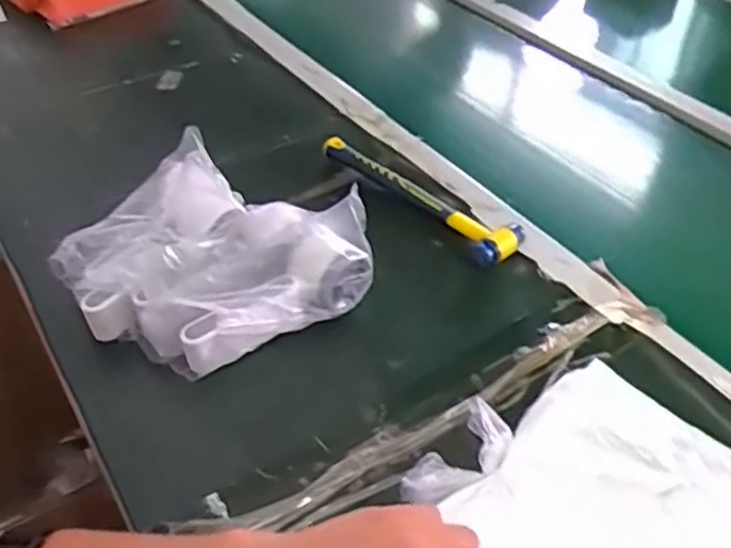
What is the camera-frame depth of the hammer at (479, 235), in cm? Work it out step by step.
Opposite edges: (323, 149), (519, 246)
Actual size parallel to the image plane ~ 22.2 cm
Apparent size = sqrt((519 - 323)**2 + (246 - 149)**2) = 219 px
Focal length ~ 710 px
Distance = focal length * actual size / apparent size = 710 * 22.2 / 219 = 72.0 cm
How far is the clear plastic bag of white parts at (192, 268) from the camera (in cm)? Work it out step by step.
Opposite edges: (156, 363), (356, 184)
Actual size parallel to the image plane ~ 22.8 cm
Apparent size = sqrt((356 - 156)**2 + (363 - 184)**2) = 268 px
Distance = focal length * actual size / apparent size = 710 * 22.8 / 268 = 60.4 cm
